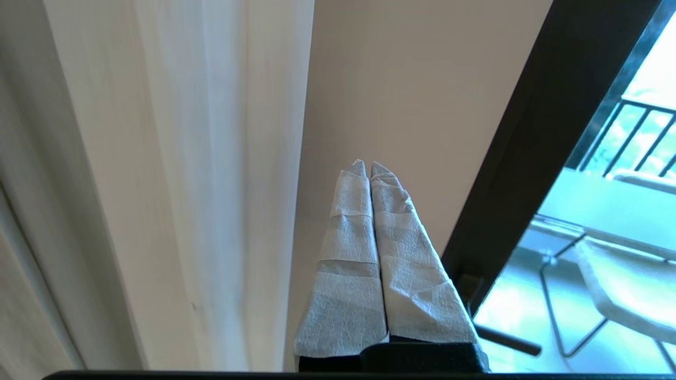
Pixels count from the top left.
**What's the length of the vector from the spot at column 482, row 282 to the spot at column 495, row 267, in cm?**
3.2

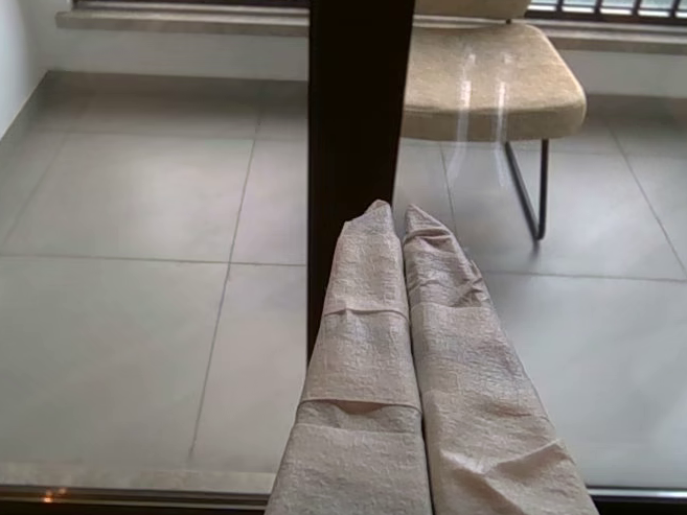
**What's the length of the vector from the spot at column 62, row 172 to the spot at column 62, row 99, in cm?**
35.8

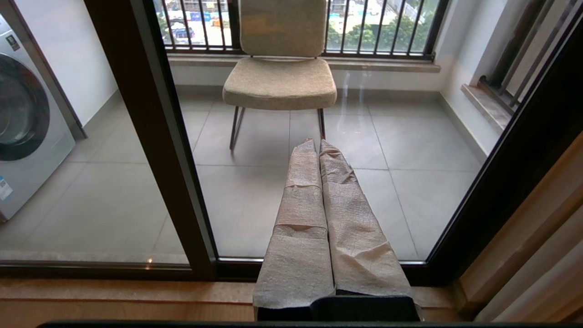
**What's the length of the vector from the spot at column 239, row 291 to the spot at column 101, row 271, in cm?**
52.5

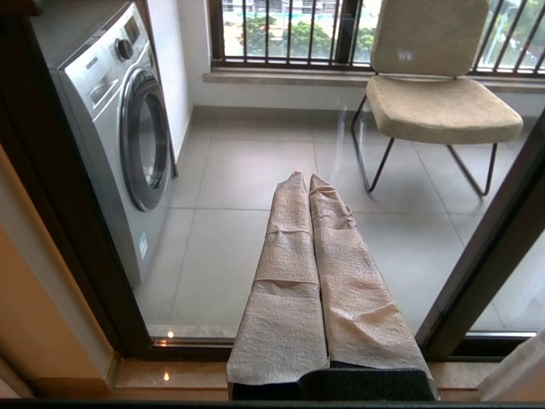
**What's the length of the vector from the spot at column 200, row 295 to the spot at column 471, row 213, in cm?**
119.4

